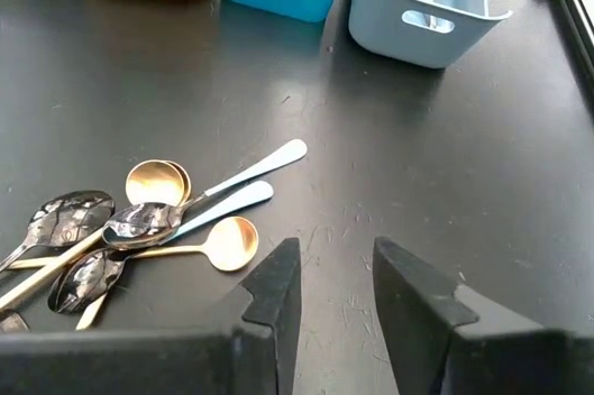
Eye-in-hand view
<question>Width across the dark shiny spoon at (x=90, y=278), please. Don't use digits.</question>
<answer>Three centimetres.</answer>
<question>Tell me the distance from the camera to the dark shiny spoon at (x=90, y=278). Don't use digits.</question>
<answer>Twenty-four centimetres.</answer>
